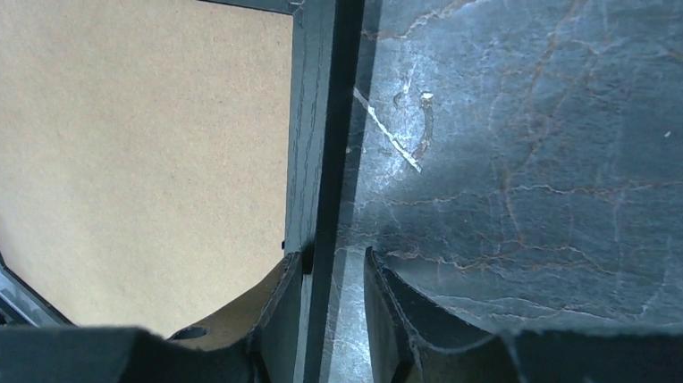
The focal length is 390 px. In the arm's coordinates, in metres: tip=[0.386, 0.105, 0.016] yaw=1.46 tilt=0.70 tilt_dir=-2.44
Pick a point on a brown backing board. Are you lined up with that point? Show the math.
Brown backing board: pixel (124, 94)
Going straight down, the gripper lands at: (346, 248)
Gap right in the image ≈ -0.125 m
Gap up in the image ≈ 0.053 m
Image right, in the arm's axes = (cos(yaw), sin(yaw)) = (cos(1.46), sin(1.46)) = (0.111, 0.994)
Image up, in the arm's axes = (-sin(yaw), cos(yaw)) = (-0.994, 0.111)
Move = gap right · image right + gap up · image up = -0.125 · (0.111, 0.994) + 0.053 · (-0.994, 0.111) = (-0.067, -0.118) m
New position = tip + move = (0.386, 0.105) + (-0.067, -0.118) = (0.319, -0.013) m
Length of the move = √((-0.067)² + (-0.118)²) = 0.136 m
Lined up (within 0.02 m)? 0.136 ≥ 0.02, so no
